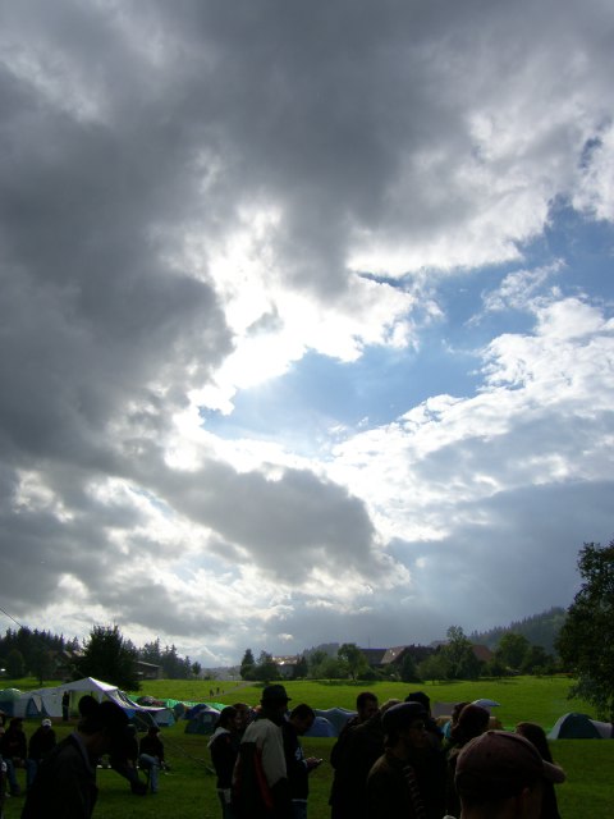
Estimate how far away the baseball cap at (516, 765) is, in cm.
151.0
